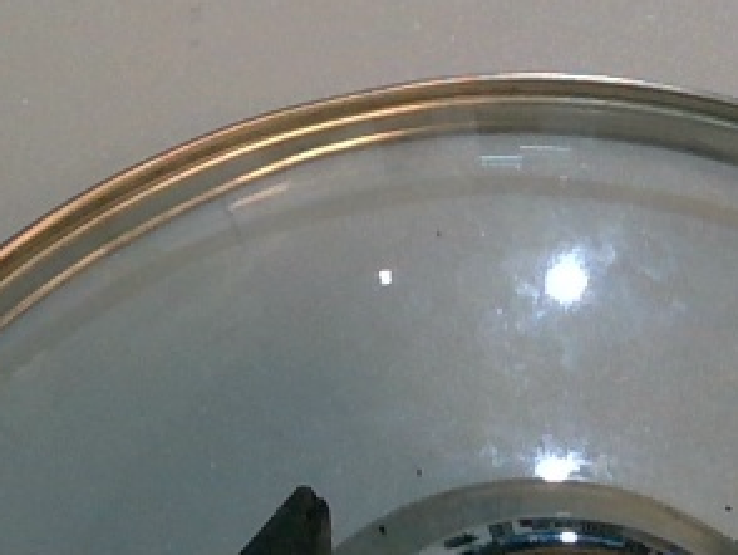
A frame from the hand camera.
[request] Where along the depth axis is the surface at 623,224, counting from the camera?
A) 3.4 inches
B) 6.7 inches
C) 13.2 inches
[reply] B
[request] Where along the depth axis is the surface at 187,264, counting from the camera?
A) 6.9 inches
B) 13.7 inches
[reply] A
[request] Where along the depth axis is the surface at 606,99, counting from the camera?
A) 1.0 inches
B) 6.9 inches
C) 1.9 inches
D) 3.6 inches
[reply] B
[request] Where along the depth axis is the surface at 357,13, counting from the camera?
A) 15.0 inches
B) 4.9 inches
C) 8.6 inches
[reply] C
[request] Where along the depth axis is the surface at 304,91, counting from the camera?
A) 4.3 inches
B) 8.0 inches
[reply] B
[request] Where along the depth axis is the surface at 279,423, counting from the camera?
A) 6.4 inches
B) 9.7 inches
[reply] A
